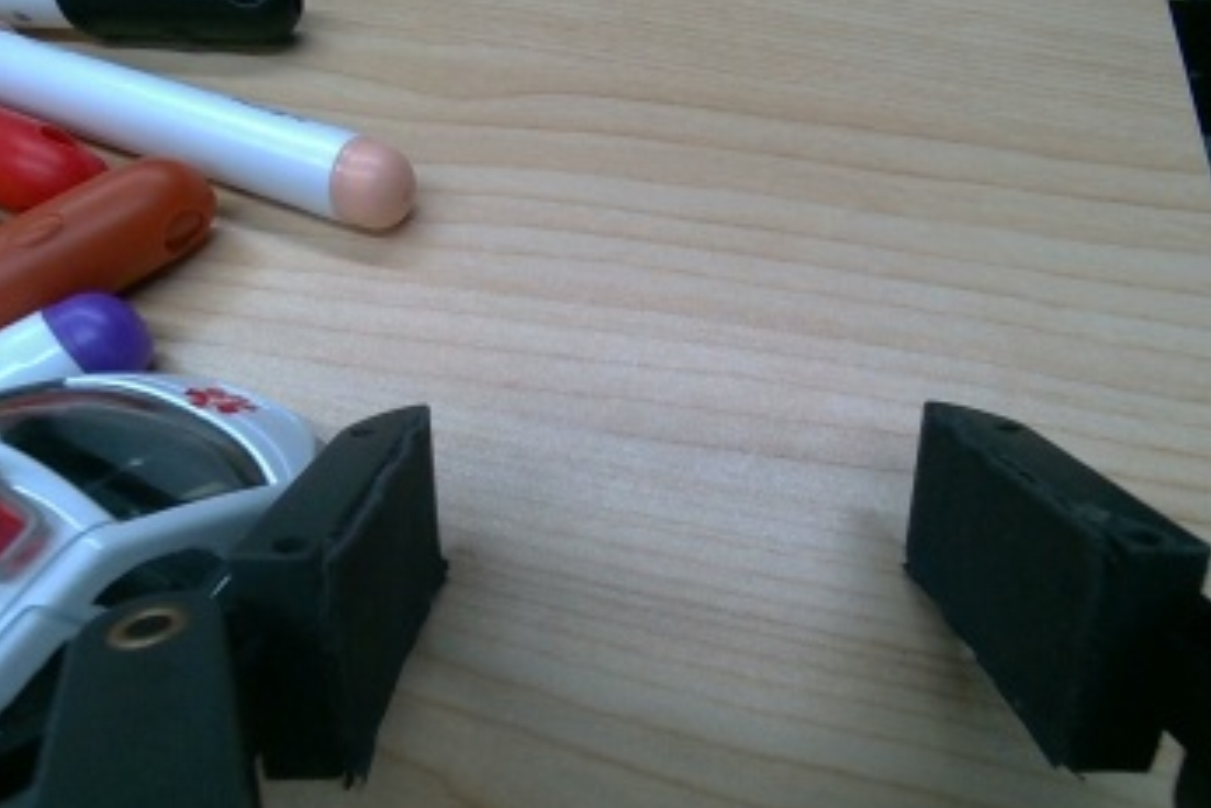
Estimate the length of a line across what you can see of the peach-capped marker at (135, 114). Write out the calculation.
Physical size ≈ 1.4 cm
Endpoints: (125, 147), (148, 73)
Size in the image = sqrt((148 - 125)^2 + (147 - 73)^2) = 77 px
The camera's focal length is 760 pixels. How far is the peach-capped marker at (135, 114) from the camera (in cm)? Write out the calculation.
Distance from the camera = focal length * physical size / size in the image = 760 * 1.4 / 77 = 13.8 cm
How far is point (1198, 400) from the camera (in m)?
0.121
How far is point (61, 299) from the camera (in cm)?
11.8
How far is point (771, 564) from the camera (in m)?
0.107
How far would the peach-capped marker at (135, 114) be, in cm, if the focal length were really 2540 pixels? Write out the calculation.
Distance from the camera = focal length * physical size / size in the image = 2540 * 1.4 / 77 = 46.2 cm
